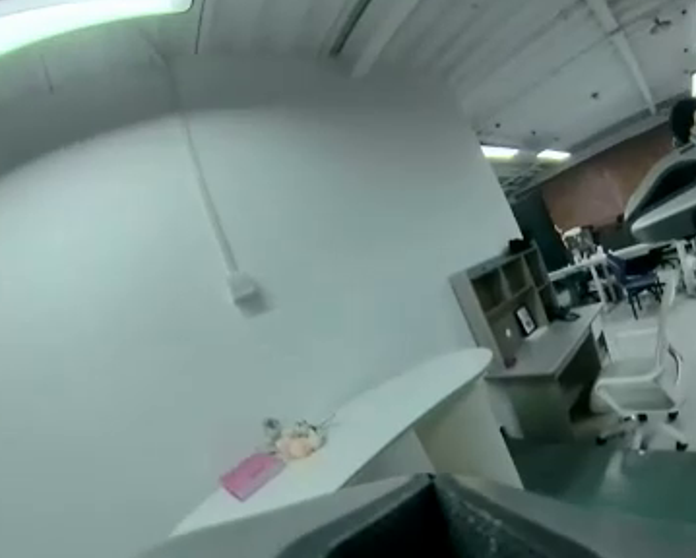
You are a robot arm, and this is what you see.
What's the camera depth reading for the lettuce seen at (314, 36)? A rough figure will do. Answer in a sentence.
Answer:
I can't find the lettuce in this picture.
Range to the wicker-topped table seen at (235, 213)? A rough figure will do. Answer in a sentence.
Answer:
I don't see the wicker-topped table anywhere in the frame.
Estimate the distance that separates the point at (353, 361) and the point at (468, 107). A rough figure will do. Answer in a sentence.
Answer:
The distance of the point at (353, 361) from the point at (468, 107) is about 287 cm.
